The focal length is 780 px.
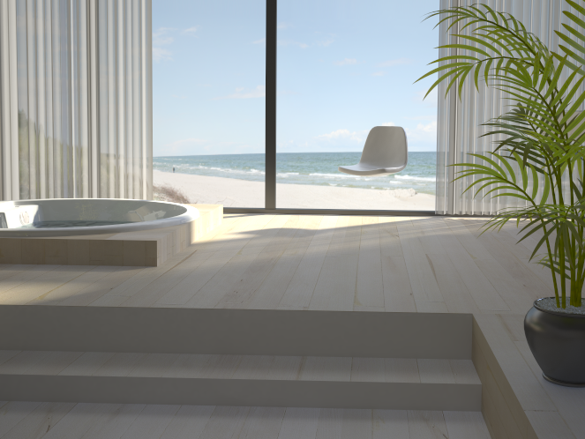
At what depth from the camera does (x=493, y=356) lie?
7.71 feet

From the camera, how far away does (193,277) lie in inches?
139

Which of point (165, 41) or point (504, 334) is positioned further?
point (165, 41)

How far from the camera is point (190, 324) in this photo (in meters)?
2.95

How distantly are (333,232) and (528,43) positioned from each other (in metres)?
2.96

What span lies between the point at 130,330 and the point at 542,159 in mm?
3618

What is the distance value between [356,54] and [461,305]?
13.3 m

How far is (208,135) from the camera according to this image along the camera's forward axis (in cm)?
1585

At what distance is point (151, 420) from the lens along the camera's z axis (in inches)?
101

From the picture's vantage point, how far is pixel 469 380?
2632 millimetres

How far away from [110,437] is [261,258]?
5.47ft

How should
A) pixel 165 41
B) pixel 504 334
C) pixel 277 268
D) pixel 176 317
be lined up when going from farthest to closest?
pixel 165 41 → pixel 277 268 → pixel 176 317 → pixel 504 334

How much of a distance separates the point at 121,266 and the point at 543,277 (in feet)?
6.45

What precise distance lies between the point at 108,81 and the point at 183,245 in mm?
2013

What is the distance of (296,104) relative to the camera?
16.0 metres

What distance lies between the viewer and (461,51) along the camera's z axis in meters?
5.52

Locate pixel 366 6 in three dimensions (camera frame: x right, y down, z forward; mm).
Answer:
(1501, -4329, 15623)

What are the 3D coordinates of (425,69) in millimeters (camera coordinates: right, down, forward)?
(2700, -3052, 15585)

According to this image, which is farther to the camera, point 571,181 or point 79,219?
point 79,219

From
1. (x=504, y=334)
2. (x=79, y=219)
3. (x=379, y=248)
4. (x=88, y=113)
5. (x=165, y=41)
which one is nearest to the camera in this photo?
(x=504, y=334)

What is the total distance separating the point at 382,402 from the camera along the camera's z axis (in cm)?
263

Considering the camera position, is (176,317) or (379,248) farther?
(379,248)

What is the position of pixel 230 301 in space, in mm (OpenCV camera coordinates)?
(-235, 316, 3047)
